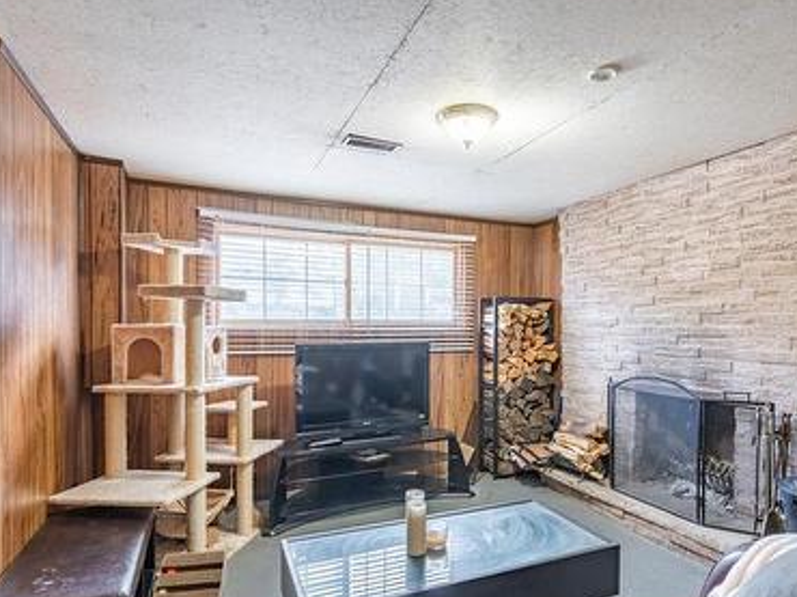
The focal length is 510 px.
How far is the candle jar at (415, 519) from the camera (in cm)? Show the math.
Opposite edges: (415, 489), (416, 557)
True span ≈ 25.9 cm
Span in pixels = √((416 − 415)² + (557 − 489)²) = 68 px
Depth = focal length × true span / span in pixels = 510 × 25.9 / 68 = 194.2 cm
